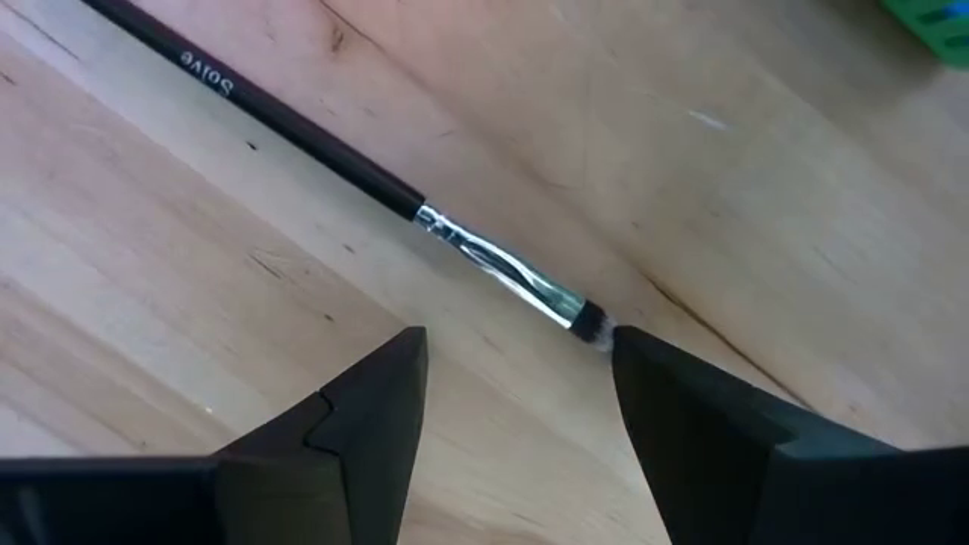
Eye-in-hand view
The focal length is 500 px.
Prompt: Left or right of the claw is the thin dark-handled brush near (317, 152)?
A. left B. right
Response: A.

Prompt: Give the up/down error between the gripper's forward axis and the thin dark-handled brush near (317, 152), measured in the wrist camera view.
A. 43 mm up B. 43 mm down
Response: A.

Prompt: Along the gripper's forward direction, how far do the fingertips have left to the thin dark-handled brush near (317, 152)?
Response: 9 mm

